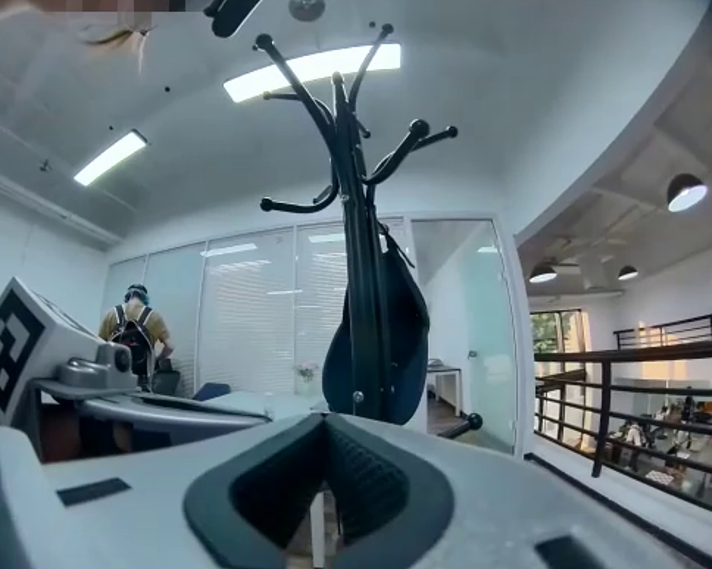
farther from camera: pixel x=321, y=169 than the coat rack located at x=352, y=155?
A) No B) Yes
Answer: B)
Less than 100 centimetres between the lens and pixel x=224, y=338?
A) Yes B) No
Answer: B)
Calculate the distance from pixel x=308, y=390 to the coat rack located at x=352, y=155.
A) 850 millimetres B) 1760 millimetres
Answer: B)
